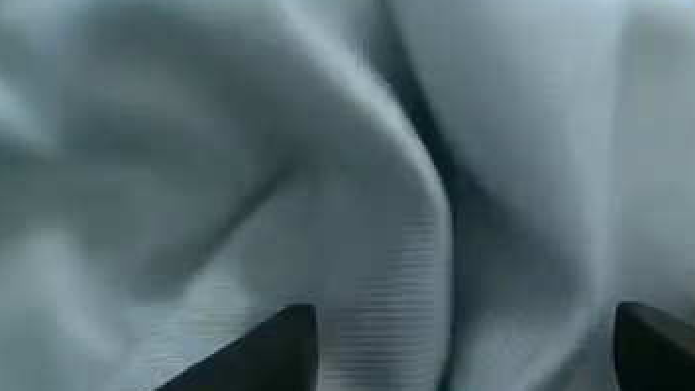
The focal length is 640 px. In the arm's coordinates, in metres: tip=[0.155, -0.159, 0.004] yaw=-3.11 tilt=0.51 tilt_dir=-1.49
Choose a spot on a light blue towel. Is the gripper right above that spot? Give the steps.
Light blue towel: at (266, 162)
Going straight down, the gripper lands at: (475, 330)
Gap right in the image ≈ -0.035 m
Gap up in the image ≈ 0.028 m
Image right, in the arm's axes = (cos(yaw), sin(yaw)) = (cos(-3.11), sin(-3.11)) = (-1.000, -0.032)
Image up, in the arm's axes = (-sin(yaw), cos(yaw)) = (0.032, -1.000)
Move = gap right · image right + gap up · image up = -0.035 · (-1.000, -0.032) + 0.028 · (0.032, -1.000) = (0.036, -0.027) m
Goal = tip + move = (0.155, -0.159) + (0.036, -0.027) = (0.191, -0.186) m
Distance to move = √(0.036² + (-0.027)²) = 0.045 m
Lined up (within 0.02 m)? 0.045 ≥ 0.02, so no
